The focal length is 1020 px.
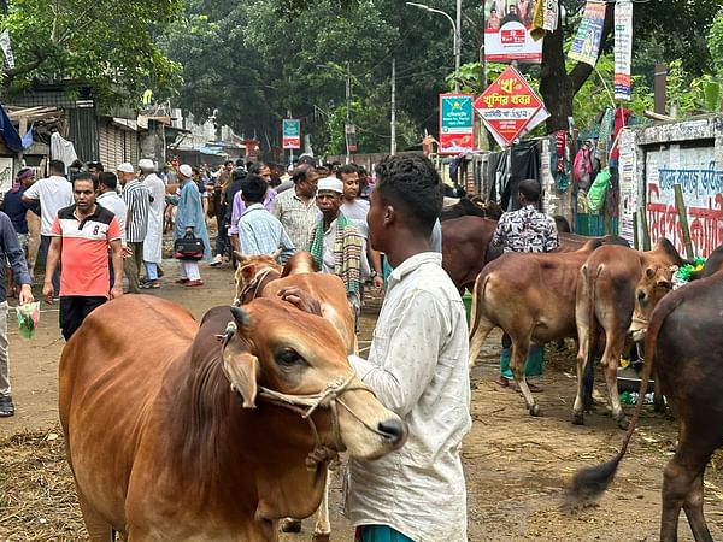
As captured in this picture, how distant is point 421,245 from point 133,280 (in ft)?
41.5

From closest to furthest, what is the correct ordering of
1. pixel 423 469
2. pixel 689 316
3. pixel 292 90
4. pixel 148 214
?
1. pixel 423 469
2. pixel 689 316
3. pixel 148 214
4. pixel 292 90

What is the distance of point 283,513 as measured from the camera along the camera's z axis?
306 centimetres

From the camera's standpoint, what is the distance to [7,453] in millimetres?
7574

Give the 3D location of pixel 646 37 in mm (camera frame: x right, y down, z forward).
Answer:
(5506, -4508, 19507)

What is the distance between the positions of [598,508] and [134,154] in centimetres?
3201

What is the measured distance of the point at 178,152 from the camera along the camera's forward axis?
64.9 m

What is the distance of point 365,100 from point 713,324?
4479 centimetres

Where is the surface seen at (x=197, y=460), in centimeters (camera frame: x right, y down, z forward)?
(-51, 59, 320)

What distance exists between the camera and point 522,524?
240 inches

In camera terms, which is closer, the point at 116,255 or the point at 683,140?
the point at 116,255

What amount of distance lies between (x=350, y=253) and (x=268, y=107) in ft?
171

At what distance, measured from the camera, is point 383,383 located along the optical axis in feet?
9.39

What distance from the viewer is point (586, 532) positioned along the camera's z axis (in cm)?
594

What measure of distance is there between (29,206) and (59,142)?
5560mm

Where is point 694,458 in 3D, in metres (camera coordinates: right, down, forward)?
(1.79, 1.01, 5.41)

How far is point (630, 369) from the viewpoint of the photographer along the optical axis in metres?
9.50

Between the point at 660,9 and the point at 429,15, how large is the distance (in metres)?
25.2

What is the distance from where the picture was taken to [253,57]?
5780cm

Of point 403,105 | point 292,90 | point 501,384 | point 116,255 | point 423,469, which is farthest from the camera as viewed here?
point 292,90

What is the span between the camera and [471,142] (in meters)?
22.3

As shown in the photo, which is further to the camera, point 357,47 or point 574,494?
point 357,47

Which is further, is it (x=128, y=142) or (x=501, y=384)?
(x=128, y=142)
